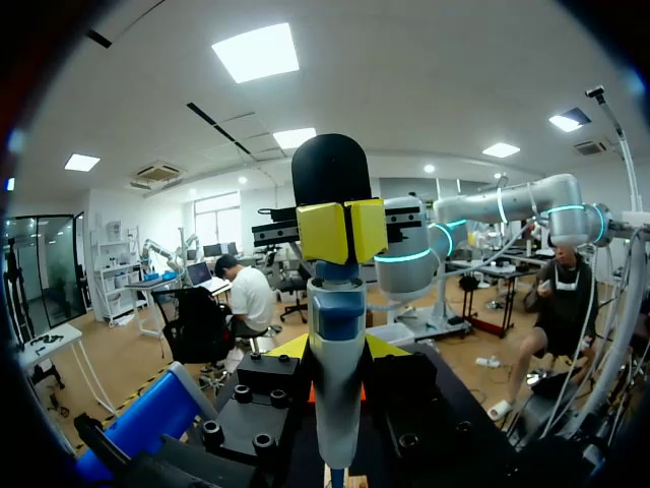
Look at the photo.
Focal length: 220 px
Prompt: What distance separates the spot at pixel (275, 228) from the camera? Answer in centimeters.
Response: 16.2 cm

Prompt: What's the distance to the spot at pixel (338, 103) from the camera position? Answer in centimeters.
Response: 200.0 cm

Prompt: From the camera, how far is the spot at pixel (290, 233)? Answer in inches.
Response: 6.4 in

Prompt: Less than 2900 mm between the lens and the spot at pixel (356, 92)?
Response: Yes

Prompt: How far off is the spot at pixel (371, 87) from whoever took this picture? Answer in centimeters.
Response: 170.7 cm

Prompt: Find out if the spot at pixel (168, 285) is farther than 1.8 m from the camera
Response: Yes

